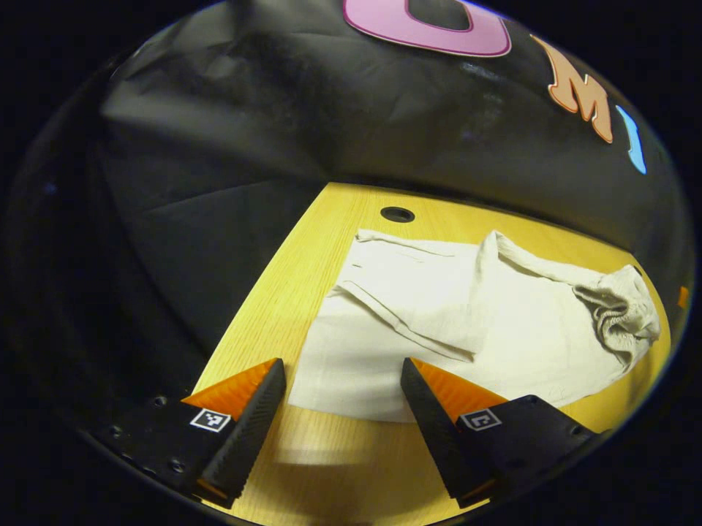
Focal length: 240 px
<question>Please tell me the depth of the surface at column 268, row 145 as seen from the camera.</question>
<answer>340 millimetres.</answer>
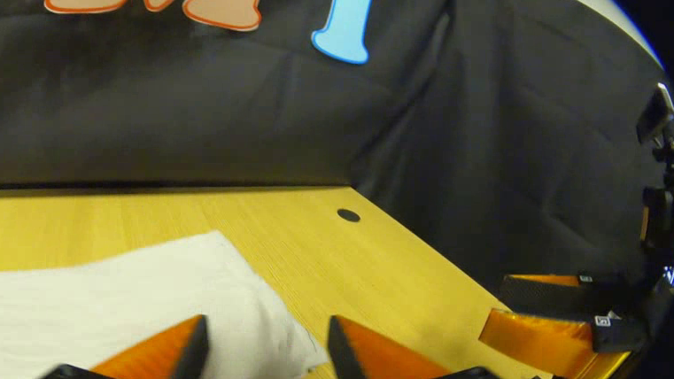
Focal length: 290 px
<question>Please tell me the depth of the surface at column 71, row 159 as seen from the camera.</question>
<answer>257 millimetres.</answer>
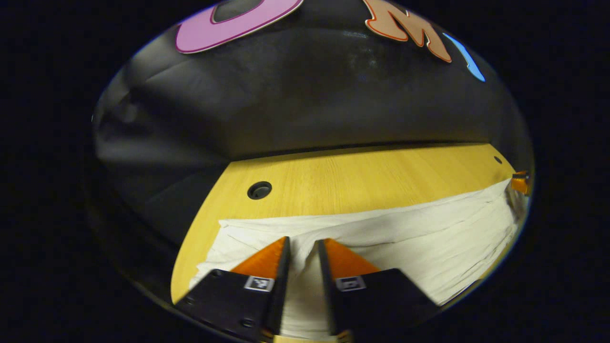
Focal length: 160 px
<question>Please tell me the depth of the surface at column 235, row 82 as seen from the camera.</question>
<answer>198 millimetres.</answer>
